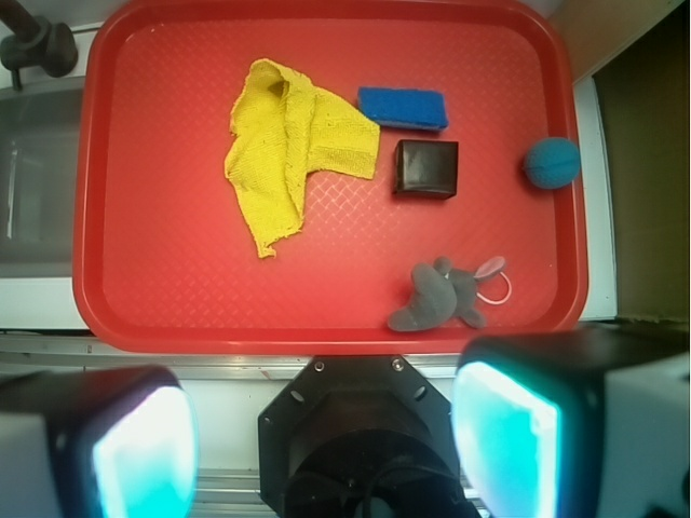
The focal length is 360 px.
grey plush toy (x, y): (x=439, y=296)
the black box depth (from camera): 0.273 m.
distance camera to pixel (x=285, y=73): 0.257 m.
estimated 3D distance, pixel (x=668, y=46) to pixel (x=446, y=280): 0.254 m.
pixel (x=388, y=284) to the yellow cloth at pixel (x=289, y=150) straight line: 0.131 m.
